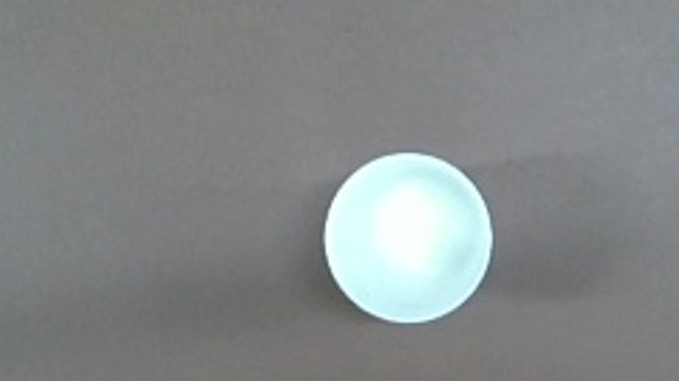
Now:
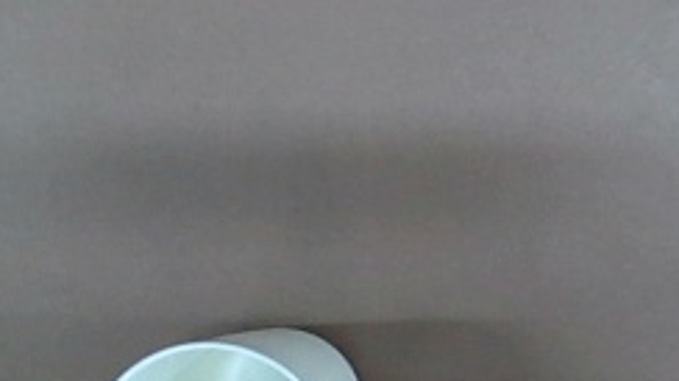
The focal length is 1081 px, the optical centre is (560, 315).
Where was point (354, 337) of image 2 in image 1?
[477, 176]
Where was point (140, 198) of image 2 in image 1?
[317, 96]
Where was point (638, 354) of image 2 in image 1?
[667, 164]
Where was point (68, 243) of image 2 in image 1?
[270, 133]
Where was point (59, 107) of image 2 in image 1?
[257, 39]
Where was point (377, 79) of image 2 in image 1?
out of view
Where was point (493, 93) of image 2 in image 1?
out of view
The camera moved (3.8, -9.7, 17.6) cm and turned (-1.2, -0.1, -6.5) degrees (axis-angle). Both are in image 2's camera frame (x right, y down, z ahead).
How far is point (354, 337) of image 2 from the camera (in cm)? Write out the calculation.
In image 1: (477, 176)
Lens distortion: small
With the camera's turn undone = (477, 176) rotated by (1.2, 0.1, 6.5) degrees = (496, 145)
Shift in y = 145 - 337 = -192 px
Pixels from centre = 145 - 315 = -170 px
Depth = (focal length × move down - pixels from centre × move ahead) / shift = (1081 × (-9.7) - (-170) × 17.6) / (-192) = (-10485.7 - (-2992)) / (-192) = -7493.7 / (-192) = 39.0 cm
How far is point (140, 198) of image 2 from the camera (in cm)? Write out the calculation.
In image 1: (317, 96)
Lens distortion: small
With the camera's turn undone = (317, 96) rotated by (1.2, 0.1, 6.5) degrees = (346, 46)
Shift in x = 346 - 140 = 206 px
Pixels from centre = 346 - 560 = -214 px
Depth = (focal length × move right - pixels from centre × move ahead) / shift = (1081 × 3.8 - (-214) × 17.6) / 206 = (4107.8 - (-3766.4)) / 206 = 7874.2 / 206 = 38.2 cm
